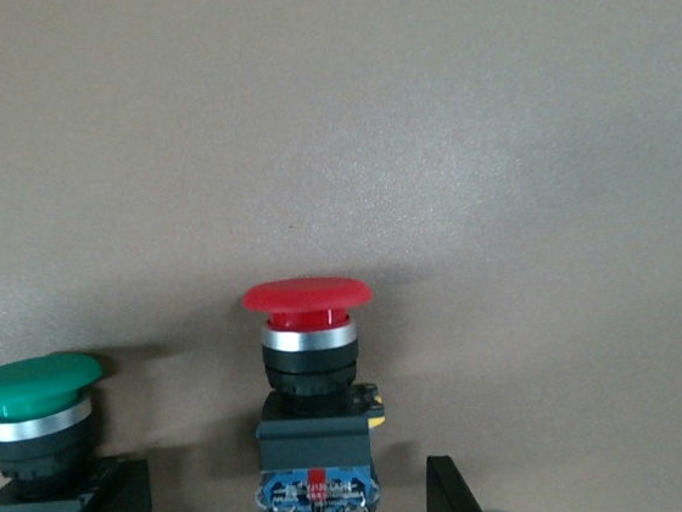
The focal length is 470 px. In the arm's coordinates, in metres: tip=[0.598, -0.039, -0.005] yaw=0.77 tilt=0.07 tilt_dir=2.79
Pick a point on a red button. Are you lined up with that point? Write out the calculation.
Red button: pixel (309, 402)
Where the gripper would land: (288, 466)
Error right in the picture: about 0.008 m
Error up in the picture: about 0.027 m
Picture right, in the arm's axes = (cos(yaw), sin(yaw)) = (cos(0.77), sin(0.77)) = (0.718, 0.696)
Picture up, in the arm's axes = (-sin(yaw), cos(yaw)) = (-0.696, 0.718)
Move = error right * picture right + error up * picture up = 0.008 * (0.718, 0.696) + 0.027 * (-0.696, 0.718) = (-0.013, 0.025) m
New position = tip + move = (0.598, -0.039) + (-0.013, 0.025) = (0.585, -0.014) m
Length of the move = sqrt((-0.013)^2 + 0.025^2) = 0.028 m
Lined up (within 0.02 m)? 0.028 >= 0.02, so no
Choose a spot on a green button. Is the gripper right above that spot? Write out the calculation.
Green button: pixel (37, 421)
Where the gripper would land: (288, 466)
Error right in the picture: about -0.074 m
Error up in the picture: about 0.024 m
Picture right, in the arm's axes = (cos(yaw), sin(yaw)) = (cos(0.77), sin(0.77)) = (0.718, 0.696)
Picture up, in the arm's axes = (-sin(yaw), cos(yaw)) = (-0.696, 0.718)
Move = error right * picture right + error up * picture up = -0.074 * (0.718, 0.696) + 0.024 * (-0.696, 0.718) = (-0.070, -0.034) m
New position = tip + move = (0.598, -0.039) + (-0.070, -0.034) = (0.528, -0.073) m
Length of the move = sqrt((-0.070)^2 + (-0.034)^2) = 0.078 m
Lined up (within 0.02 m)? 0.078 >= 0.02, so no
